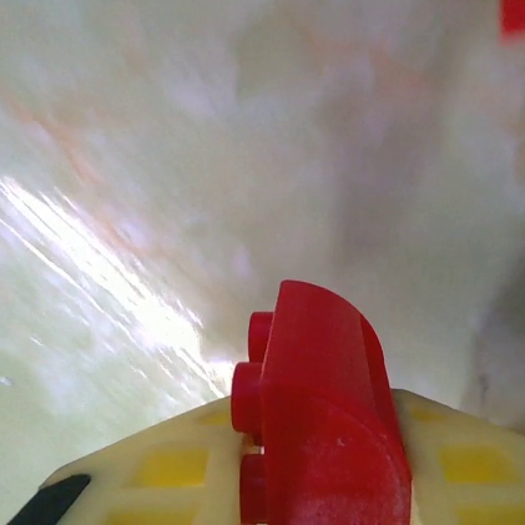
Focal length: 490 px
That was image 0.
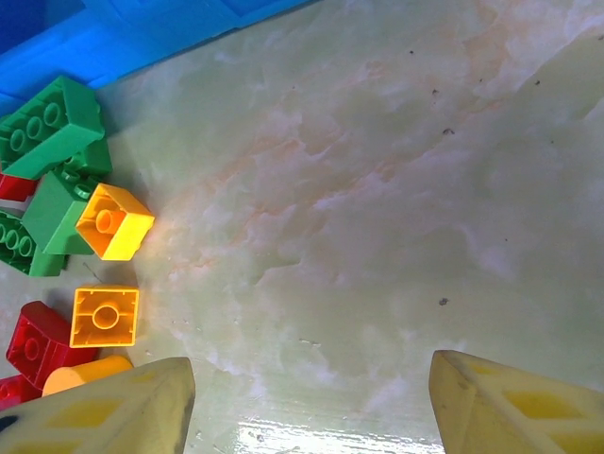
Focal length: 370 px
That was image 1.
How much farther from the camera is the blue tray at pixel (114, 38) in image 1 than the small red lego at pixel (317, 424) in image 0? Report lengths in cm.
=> 11.6 cm
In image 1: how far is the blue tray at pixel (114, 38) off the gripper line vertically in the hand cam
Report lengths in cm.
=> up: 8.2 cm
